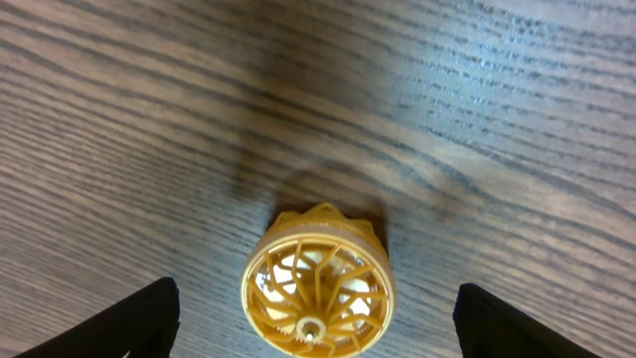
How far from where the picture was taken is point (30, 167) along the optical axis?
0.420ft

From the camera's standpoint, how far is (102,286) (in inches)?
5.61

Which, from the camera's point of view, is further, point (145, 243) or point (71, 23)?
point (145, 243)

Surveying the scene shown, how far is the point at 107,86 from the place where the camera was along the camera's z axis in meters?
0.114

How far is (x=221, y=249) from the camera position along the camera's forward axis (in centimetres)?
12.9

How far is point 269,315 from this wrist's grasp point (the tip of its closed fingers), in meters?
0.022

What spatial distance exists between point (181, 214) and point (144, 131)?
34 mm

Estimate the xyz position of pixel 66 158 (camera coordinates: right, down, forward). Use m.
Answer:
(-0.099, -0.008, 0.125)

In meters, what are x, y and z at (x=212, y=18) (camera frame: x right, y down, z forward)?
(-0.034, -0.052, 0.103)

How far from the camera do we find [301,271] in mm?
100

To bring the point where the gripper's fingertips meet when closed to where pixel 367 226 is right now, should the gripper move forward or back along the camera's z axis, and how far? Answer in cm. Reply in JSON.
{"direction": "forward", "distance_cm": 1.9}

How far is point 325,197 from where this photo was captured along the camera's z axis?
0.385 ft

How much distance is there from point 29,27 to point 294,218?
11.3cm

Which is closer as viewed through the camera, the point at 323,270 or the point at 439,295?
the point at 323,270

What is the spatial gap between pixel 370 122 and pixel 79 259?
0.137 meters

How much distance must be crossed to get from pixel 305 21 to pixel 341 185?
5.5cm

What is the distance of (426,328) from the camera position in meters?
0.130

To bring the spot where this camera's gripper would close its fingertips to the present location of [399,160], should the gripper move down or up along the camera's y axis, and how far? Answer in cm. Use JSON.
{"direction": "up", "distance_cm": 4.0}

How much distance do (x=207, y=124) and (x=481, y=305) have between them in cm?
10.1

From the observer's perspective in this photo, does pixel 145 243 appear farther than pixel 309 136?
Yes

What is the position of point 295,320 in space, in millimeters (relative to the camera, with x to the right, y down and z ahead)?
(-7, 43, 99)

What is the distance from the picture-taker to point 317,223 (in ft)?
0.331

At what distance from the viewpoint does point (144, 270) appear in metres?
0.137

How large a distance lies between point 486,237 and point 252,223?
0.086m

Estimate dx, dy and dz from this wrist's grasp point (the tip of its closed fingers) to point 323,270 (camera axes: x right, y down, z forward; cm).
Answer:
(0.2, -0.6, 0.4)
